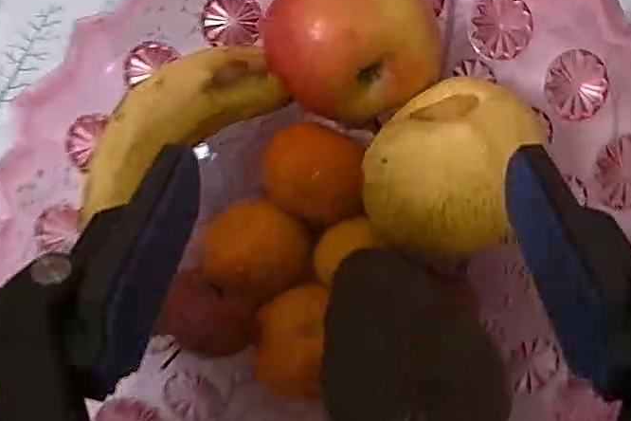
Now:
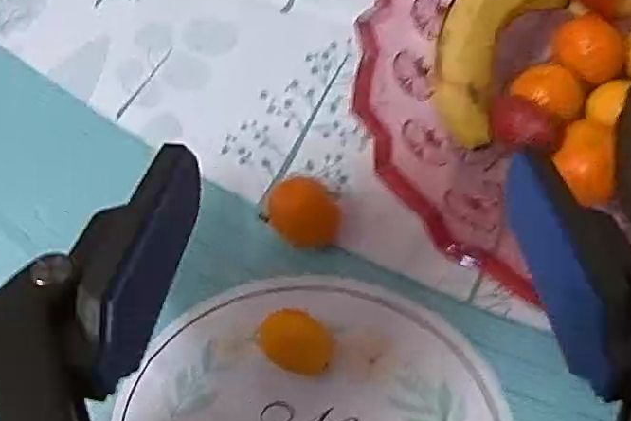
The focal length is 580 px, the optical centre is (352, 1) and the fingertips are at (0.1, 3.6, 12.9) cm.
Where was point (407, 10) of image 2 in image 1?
[62, 143]
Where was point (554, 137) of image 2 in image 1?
[242, 327]
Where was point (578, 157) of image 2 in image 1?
[283, 351]
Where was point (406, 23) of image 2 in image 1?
[61, 161]
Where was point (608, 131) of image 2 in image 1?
[322, 316]
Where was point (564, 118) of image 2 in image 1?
[269, 290]
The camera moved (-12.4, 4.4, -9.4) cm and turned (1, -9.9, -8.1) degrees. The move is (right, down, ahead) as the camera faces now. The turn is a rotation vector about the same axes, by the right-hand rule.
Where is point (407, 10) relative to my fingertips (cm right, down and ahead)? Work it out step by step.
Same point in image 1: (62, 143)
Lens distortion: too large to triangulate
Depth ≈ 32.6 cm
Right of the camera = (x − centre x) × depth ÷ focal length = (407 − 352) × 32.6 ÷ 580 = 3.1 cm
Down from the camera = (y − centre y) × depth ÷ focal length = (10 − 1) × 32.6 ÷ 580 = 0.5 cm
From the fingertips = (right, down, depth) − fingertips = (3.1, 0.5, 32.6) − (0.1, 3.6, 12.9) = (3.0, -3.1, 19.7) cm
Would the fingertips close on that exact spot? no
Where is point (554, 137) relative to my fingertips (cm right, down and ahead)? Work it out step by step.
Same point in image 1: (242, 327)
Lens distortion: too large to triangulate
Depth ≈ 27.1 cm
Right of the camera ≈ 10.1 cm
Down from the camera ≈ 6.8 cm
From the fingertips = (right, down, depth) − fingertips = (10.1, 6.8, 27.1) − (0.1, 3.6, 12.9) = (10.0, 3.2, 14.2) cm
Would the fingertips close on that exact spot? no
